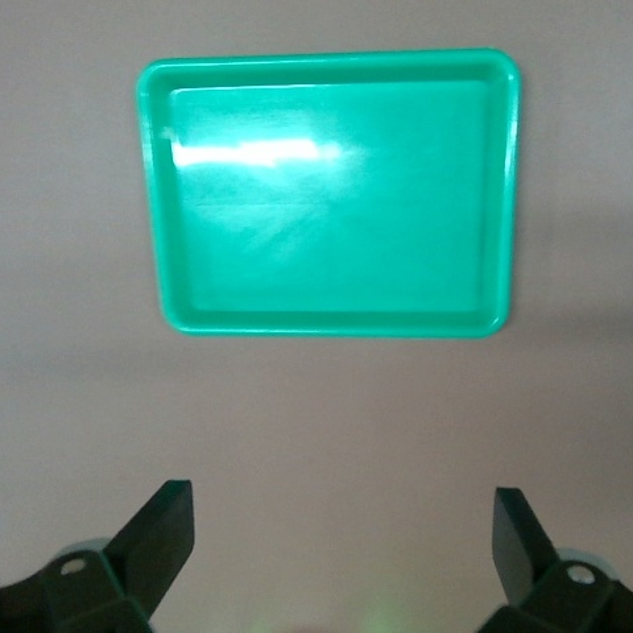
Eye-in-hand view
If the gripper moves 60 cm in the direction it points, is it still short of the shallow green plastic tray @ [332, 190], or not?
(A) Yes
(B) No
B
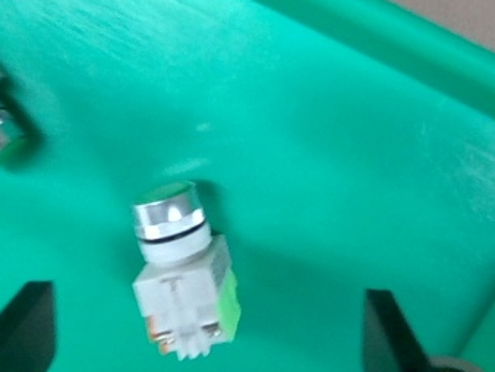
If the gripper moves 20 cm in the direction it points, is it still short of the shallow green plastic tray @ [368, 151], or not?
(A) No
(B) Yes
A
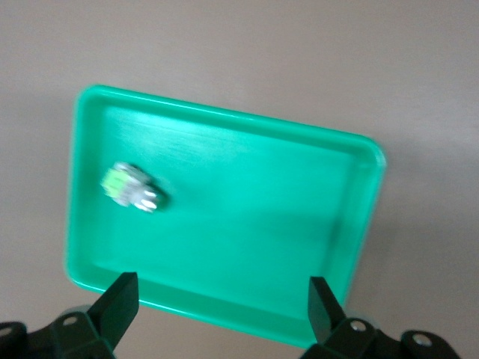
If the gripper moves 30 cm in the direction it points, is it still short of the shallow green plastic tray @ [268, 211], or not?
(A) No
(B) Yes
A
